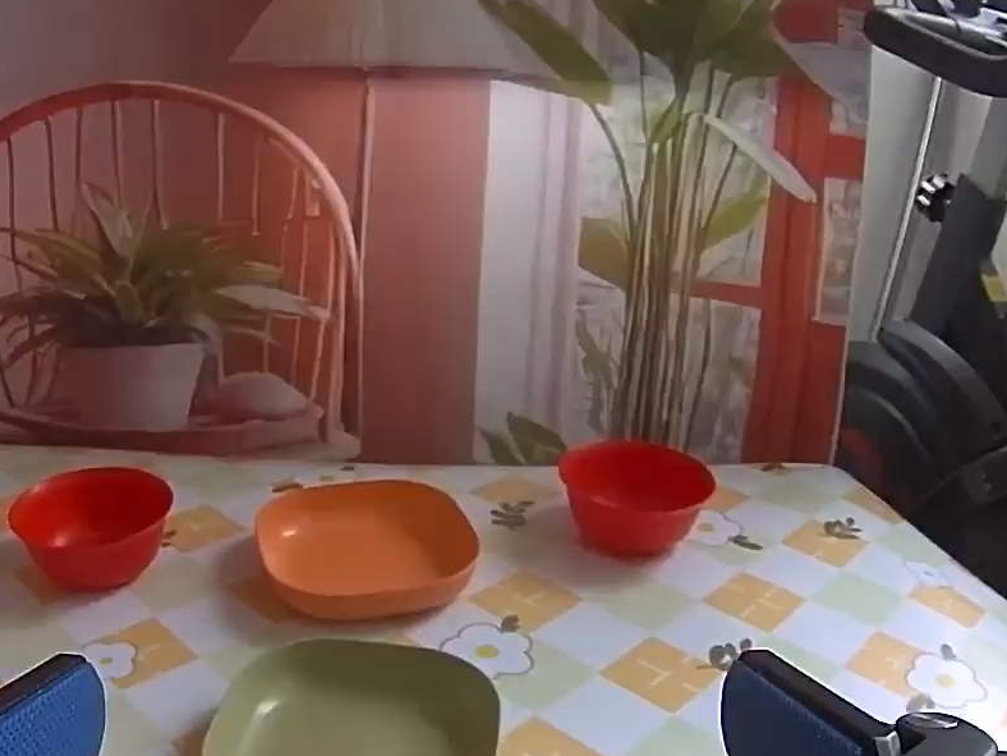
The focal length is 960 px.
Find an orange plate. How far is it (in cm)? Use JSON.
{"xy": [367, 549], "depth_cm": 68.8}
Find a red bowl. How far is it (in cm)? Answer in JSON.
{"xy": [76, 514], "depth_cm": 67.2}
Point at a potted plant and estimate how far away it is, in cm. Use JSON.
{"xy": [125, 307], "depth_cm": 86.2}
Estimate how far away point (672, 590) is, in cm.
64.3
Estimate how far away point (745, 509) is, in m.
0.749
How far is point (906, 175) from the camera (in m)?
1.200
